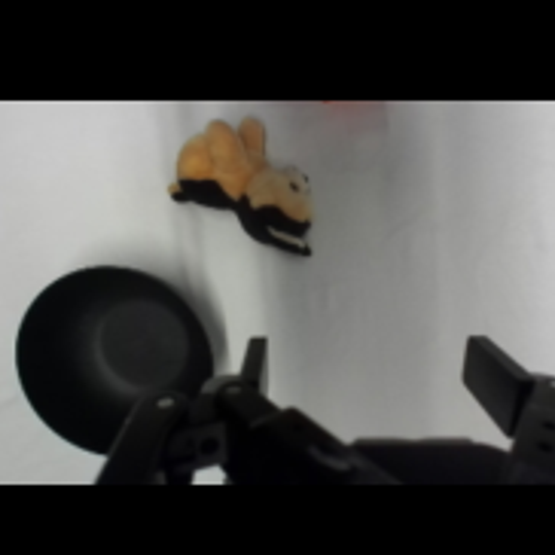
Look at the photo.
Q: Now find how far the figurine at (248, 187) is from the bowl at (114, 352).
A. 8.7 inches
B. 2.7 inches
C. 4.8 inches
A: A
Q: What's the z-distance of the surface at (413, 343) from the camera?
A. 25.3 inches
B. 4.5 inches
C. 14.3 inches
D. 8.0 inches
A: C
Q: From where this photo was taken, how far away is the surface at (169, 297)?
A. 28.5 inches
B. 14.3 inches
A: B
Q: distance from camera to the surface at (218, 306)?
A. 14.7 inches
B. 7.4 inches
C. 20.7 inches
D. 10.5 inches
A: A
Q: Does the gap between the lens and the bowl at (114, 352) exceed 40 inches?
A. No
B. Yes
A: A
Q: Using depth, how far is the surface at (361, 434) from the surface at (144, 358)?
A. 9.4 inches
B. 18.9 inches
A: A
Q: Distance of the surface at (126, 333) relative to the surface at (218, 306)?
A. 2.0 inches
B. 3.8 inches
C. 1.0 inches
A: B
